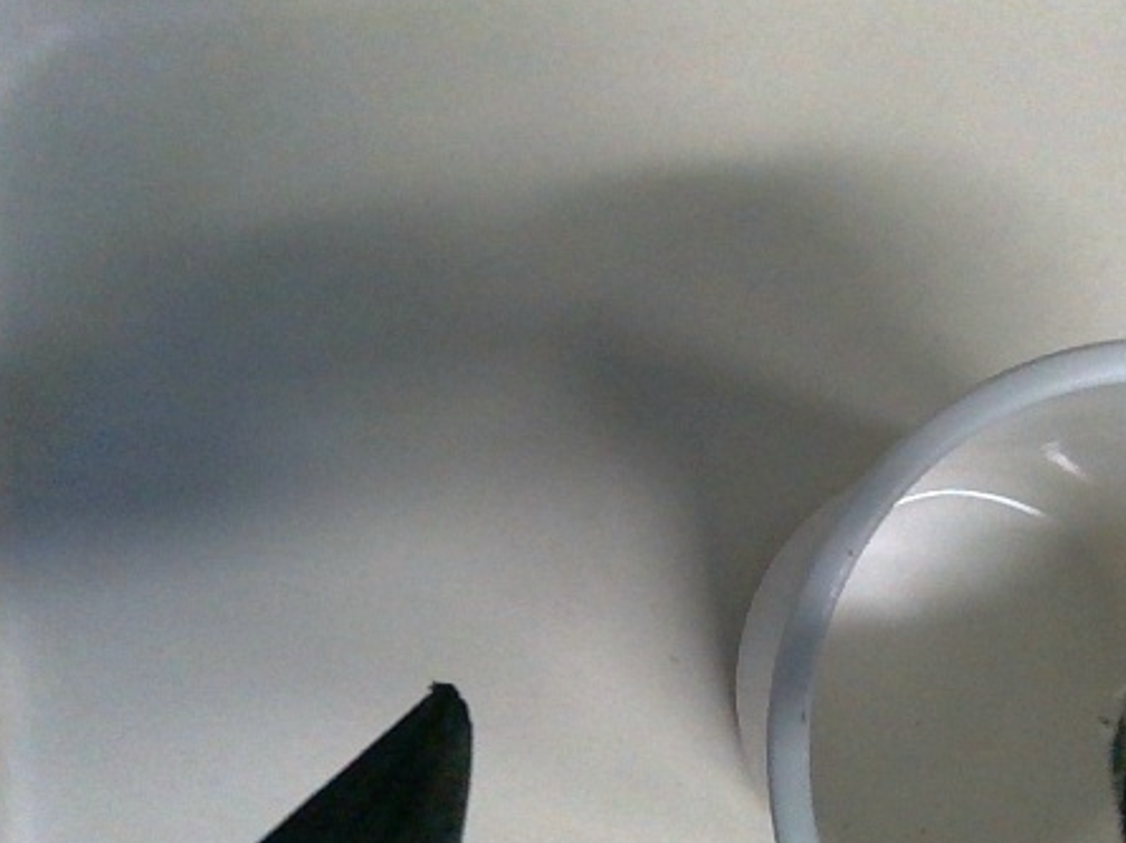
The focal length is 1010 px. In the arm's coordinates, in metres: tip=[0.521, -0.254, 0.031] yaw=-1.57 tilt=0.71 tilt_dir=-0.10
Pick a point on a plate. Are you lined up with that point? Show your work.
Plate: pixel (390, 267)
Where the gripper would land if lowered straight down: (780, 723)
Offset right in the picture ≈ -0.059 m
Offset up in the picture ≈ 0.081 m
Picture right, in the arm's axes = (cos(yaw), sin(yaw)) = (cos(-1.57), sin(-1.57)) = (0.001, -1.000)
Picture up, in the arm's axes = (-sin(yaw), cos(yaw)) = (1.000, 0.001)
Move = offset right × picture right + offset up × picture up = -0.059 × (0.001, -1.000) + 0.081 × (1.000, 0.001) = (0.081, 0.059) m
New position = tip + move = (0.521, -0.254) + (0.081, 0.059) = (0.602, -0.195) m
Distance to move = √(0.081² + 0.059²) = 0.100 m
Lined up (within 0.02 m)? 0.100 ≥ 0.02, so no
